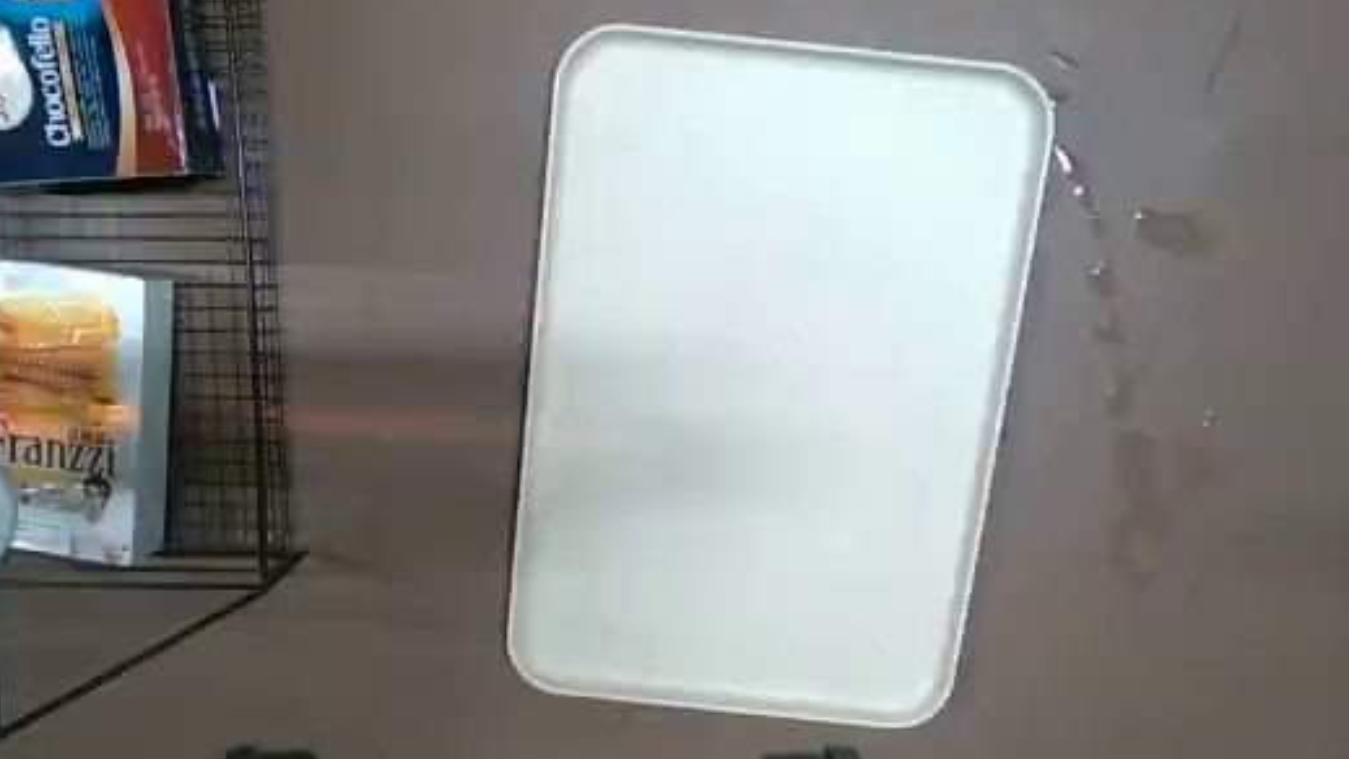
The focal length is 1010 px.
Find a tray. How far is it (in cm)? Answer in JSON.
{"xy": [768, 373], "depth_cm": 56.7}
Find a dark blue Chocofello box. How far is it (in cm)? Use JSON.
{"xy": [50, 9], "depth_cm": 47.7}
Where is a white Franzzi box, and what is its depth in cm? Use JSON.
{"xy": [61, 411], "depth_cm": 53.2}
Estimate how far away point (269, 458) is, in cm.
58.5
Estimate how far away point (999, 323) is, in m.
0.558
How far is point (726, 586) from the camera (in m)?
0.593
